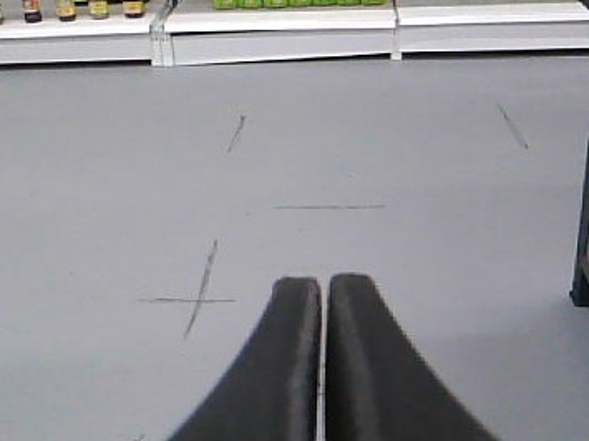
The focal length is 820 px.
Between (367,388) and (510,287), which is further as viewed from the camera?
(510,287)

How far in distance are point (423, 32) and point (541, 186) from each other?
3.536 ft

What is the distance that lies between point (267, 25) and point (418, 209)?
4.166 feet

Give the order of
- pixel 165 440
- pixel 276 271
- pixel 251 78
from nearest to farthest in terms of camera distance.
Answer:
pixel 165 440 < pixel 276 271 < pixel 251 78

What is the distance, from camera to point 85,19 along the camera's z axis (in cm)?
315.9

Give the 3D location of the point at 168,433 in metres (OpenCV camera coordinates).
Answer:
(-0.208, 0.351, 1.423)

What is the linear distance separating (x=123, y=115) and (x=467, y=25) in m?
1.286

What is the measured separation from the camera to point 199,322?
66.46 inches

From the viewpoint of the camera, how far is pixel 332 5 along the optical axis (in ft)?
10.359

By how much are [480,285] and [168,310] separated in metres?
0.651

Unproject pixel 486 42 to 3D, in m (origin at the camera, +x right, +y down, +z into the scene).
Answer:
(0.717, -0.663, 2.999)

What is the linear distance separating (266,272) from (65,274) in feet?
1.465

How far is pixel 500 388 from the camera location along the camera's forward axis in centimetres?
147.6

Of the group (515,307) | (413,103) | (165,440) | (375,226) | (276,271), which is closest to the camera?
(165,440)

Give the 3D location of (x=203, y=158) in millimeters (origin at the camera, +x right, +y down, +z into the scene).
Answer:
(-263, -179, 2365)

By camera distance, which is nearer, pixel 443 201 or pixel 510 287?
pixel 510 287

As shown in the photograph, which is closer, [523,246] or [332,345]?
[332,345]

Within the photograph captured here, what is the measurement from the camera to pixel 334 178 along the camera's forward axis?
7.255 ft

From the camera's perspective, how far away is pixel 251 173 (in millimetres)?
2266

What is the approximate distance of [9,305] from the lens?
1.771 meters

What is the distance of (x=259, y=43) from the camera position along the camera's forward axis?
304.6 cm

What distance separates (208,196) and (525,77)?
1.304 meters

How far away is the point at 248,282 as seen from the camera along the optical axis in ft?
5.915
